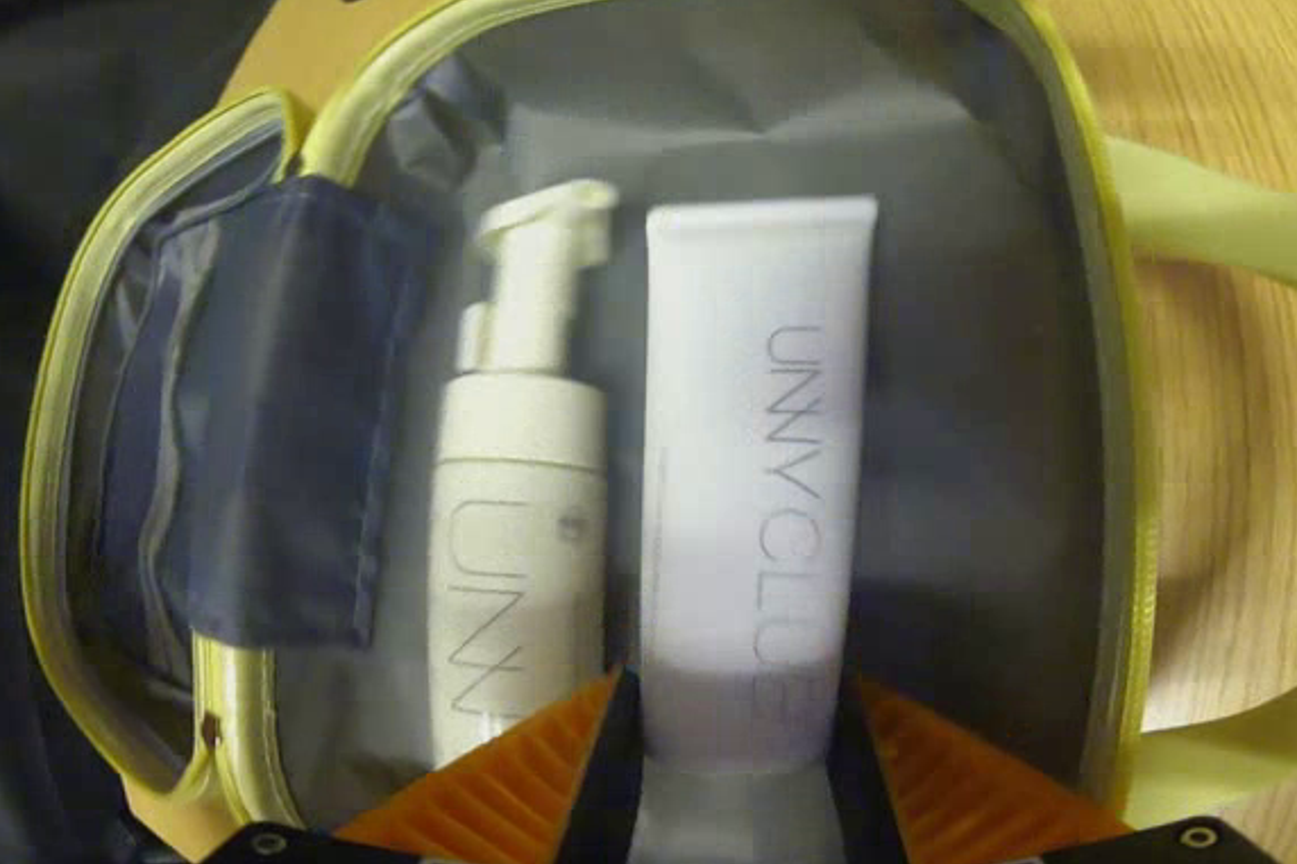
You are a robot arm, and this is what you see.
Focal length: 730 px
Q1. The white tube at <751, 261> — how wide is it in reality?
[A] 39 mm
[B] 25 mm
A1. [A]

Q2. From where the camera stands, is the white pump bottle or the white tube at <751, 261> closer?
[A] the white pump bottle
[B] the white tube
A2. [B]

